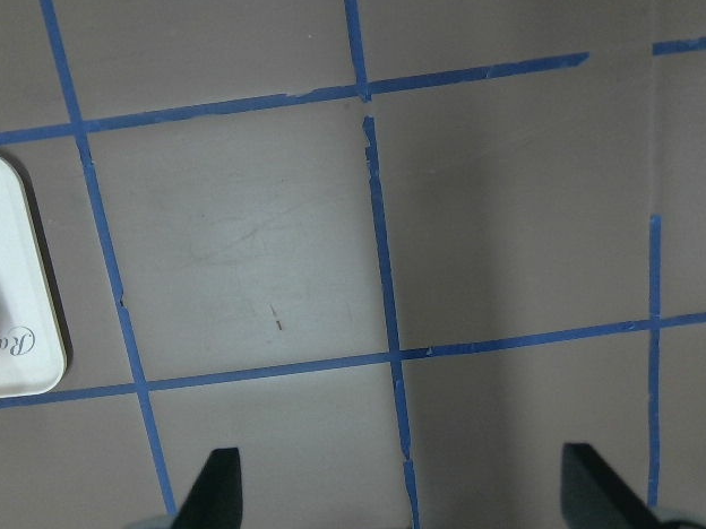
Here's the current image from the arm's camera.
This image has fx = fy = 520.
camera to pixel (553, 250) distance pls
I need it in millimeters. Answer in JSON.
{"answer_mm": 467}
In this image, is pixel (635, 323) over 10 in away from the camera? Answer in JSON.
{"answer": true}
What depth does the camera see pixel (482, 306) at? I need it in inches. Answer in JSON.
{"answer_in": 18.9}
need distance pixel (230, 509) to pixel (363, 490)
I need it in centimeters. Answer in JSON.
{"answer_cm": 42.8}
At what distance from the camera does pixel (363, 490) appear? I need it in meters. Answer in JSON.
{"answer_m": 0.526}
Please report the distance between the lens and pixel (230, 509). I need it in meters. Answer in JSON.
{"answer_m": 0.134}
